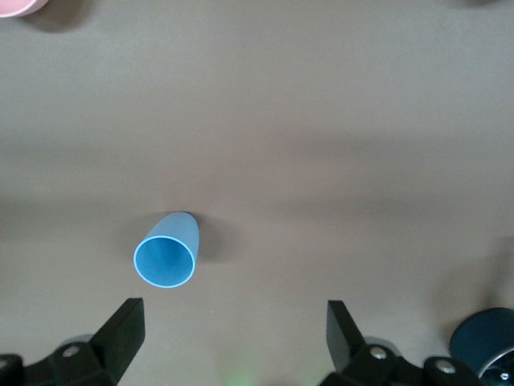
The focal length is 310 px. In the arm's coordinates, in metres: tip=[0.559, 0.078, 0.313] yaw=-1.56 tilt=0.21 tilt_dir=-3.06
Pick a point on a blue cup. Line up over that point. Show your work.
Blue cup: at (165, 256)
Spot straight below the gripper: (245, 165)
Error right in the picture ≈ -0.123 m
Error up in the picture ≈ -0.127 m
Picture right, in the arm's axes = (cos(yaw), sin(yaw)) = (cos(-1.56), sin(-1.56)) = (0.011, -1.000)
Picture up, in the arm's axes = (-sin(yaw), cos(yaw)) = (1.000, 0.011)
Move = error right · picture right + error up · picture up = -0.123 · (0.011, -1.000) + (-0.127) · (1.000, 0.011) = (-0.128, 0.122) m
Target = tip + move = (0.559, 0.078) + (-0.128, 0.122) = (0.431, 0.200) m
Length of the move = √((-0.128)² + 0.122²) = 0.177 m
Lined up before moving (within 0.02 m)? 0.177 ≥ 0.02, so no
